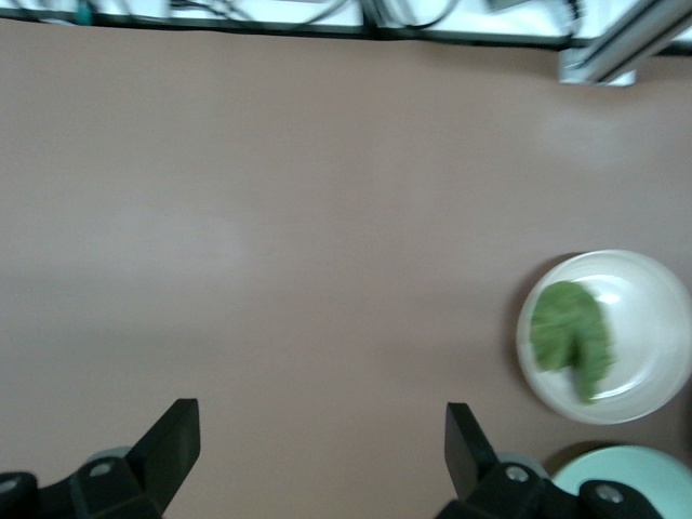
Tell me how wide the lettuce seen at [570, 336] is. 10.5 centimeters
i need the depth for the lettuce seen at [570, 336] 47.5 centimeters
